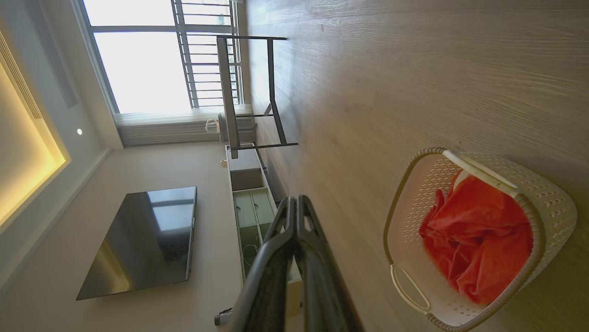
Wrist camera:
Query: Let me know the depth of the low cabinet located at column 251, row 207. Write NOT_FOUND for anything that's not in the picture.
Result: About 6.1 feet from the camera.
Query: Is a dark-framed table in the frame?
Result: yes
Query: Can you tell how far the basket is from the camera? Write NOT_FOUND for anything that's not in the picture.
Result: It's roughly 0.9 feet from the lens.
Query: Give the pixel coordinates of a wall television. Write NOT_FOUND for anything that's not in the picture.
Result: column 142, row 240
